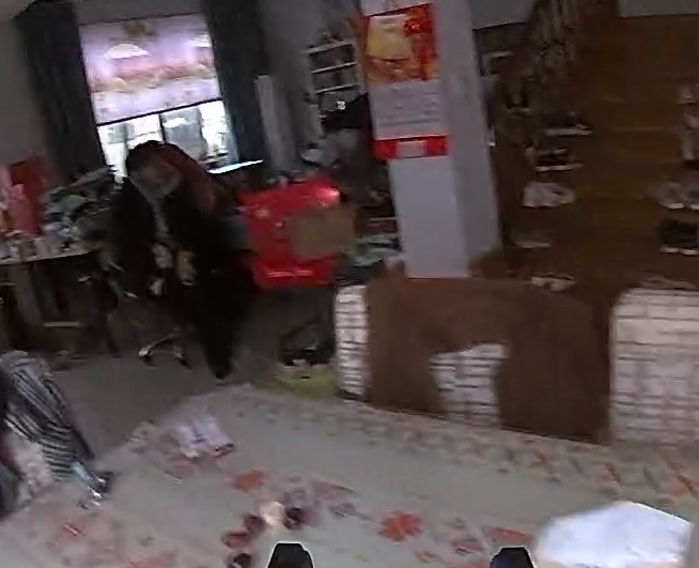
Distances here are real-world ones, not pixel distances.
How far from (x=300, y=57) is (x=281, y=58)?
279 millimetres

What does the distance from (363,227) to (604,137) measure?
164.3 cm

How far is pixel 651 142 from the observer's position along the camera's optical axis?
3.44 metres

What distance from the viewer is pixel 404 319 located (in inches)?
45.39

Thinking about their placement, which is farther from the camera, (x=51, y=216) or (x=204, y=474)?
(x=51, y=216)

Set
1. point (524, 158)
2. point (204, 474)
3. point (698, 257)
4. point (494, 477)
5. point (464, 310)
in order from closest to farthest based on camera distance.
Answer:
point (494, 477) < point (204, 474) < point (464, 310) < point (698, 257) < point (524, 158)

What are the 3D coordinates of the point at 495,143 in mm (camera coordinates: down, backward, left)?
(-784, -3494, -784)

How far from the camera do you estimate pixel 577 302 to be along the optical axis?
1001mm

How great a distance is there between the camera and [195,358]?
11.515 ft

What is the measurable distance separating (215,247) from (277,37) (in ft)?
13.82

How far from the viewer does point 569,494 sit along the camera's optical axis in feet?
2.25

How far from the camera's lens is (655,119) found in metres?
3.50

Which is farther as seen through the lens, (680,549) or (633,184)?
(633,184)

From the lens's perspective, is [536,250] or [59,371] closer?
[536,250]

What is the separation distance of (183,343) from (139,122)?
11.689 ft

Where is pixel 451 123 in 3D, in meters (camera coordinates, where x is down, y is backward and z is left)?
(-0.701, -2.761, -0.429)

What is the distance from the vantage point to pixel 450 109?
2740 millimetres

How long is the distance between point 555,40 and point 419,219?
6.384 ft

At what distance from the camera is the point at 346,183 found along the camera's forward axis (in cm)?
317.7

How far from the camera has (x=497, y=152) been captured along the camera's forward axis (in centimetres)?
351.2

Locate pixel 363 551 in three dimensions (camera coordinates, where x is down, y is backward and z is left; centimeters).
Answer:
(28.6, -66.4, -1.4)

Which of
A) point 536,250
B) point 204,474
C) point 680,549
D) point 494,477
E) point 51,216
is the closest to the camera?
point 680,549

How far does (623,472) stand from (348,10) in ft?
21.78
